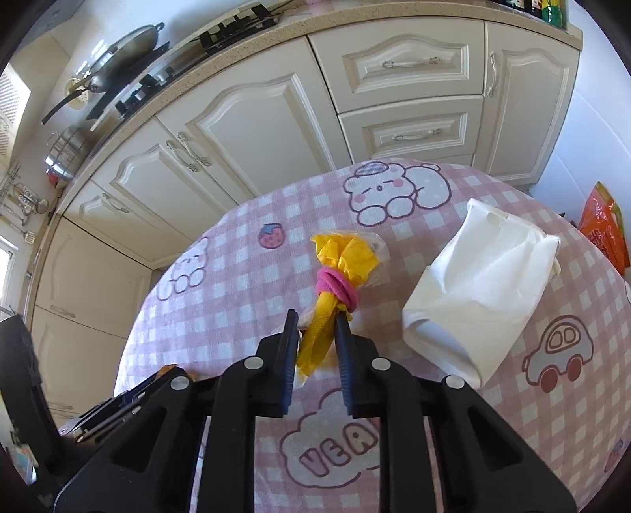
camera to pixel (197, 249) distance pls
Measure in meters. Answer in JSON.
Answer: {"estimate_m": 0.210}
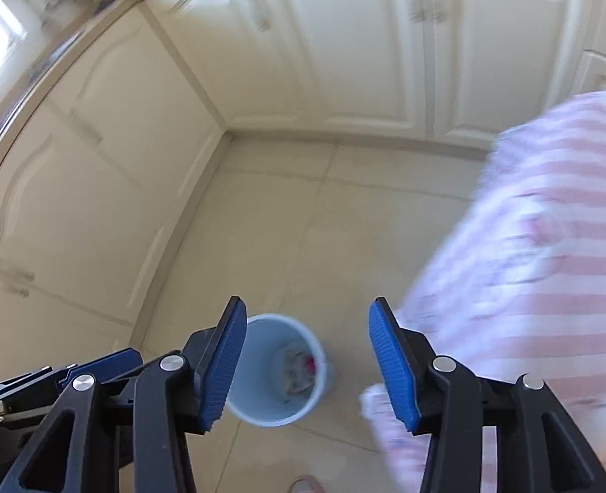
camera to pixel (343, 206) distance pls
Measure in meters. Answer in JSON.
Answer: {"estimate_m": 0.998}
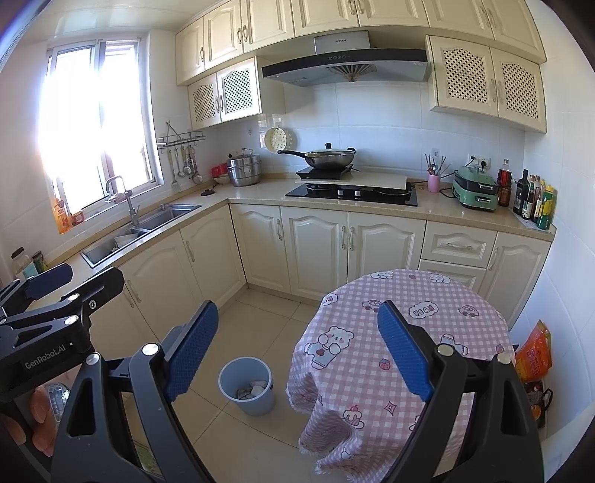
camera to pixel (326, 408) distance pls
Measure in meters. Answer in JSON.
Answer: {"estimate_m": 0.351}
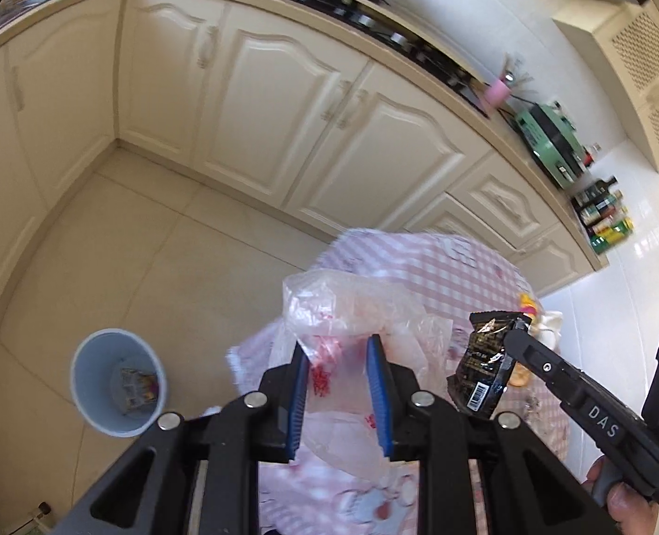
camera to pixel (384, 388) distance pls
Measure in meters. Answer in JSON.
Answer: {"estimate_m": 0.085}
